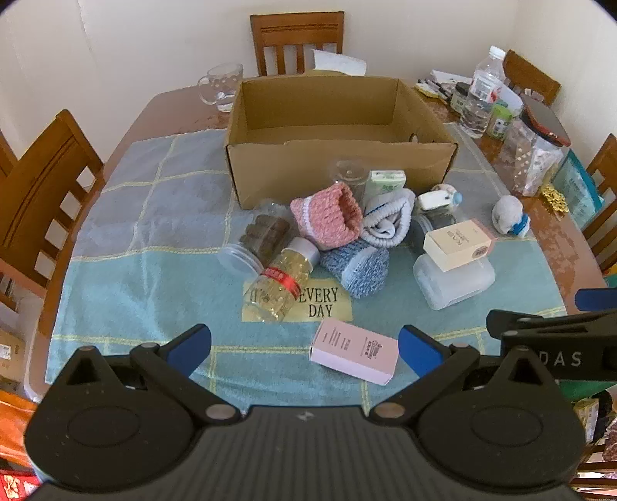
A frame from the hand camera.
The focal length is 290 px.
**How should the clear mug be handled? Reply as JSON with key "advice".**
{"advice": "Grip it gently and keep it upright, as it may be breakable."}

**Tell me how far into the scene the white rolled sock at (390, 220) sits, measured from the camera.**
0.317 metres

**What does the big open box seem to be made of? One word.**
Cardboard

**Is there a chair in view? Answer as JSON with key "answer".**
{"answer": "yes"}

